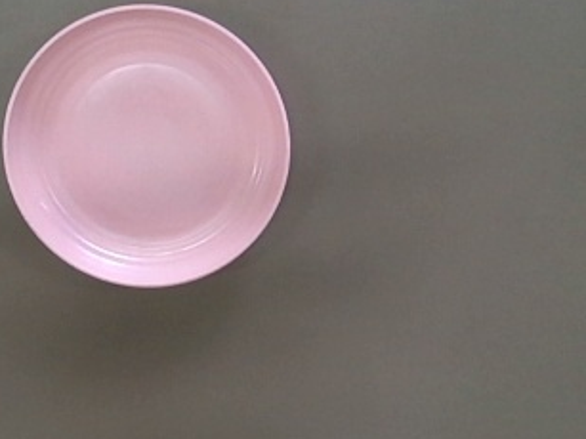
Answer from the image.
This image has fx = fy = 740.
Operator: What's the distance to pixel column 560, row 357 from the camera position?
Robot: 61.9 cm.
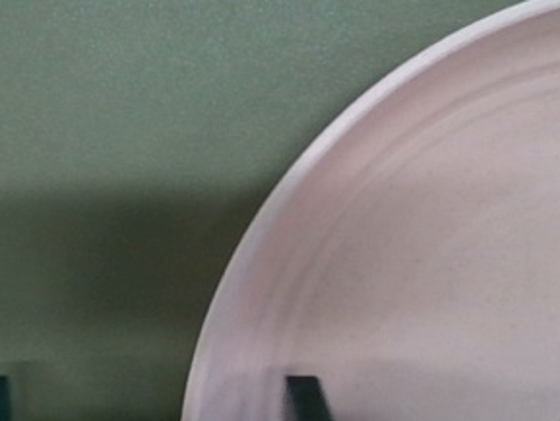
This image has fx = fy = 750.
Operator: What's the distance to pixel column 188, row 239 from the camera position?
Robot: 16.8 cm.
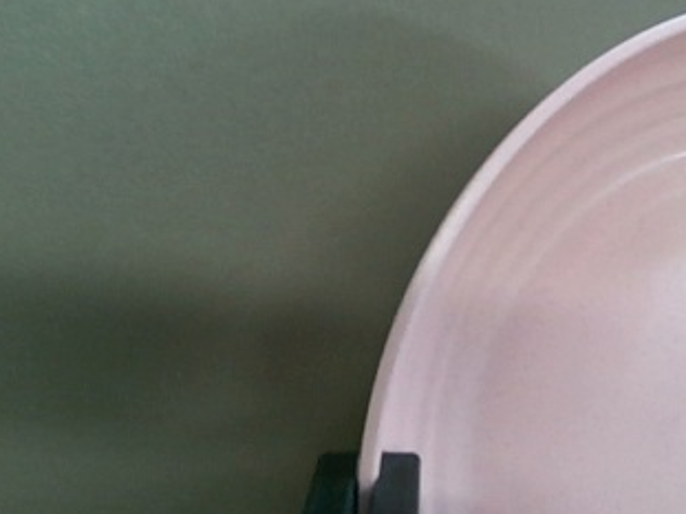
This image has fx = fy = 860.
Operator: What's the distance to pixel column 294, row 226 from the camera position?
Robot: 23.5 cm.
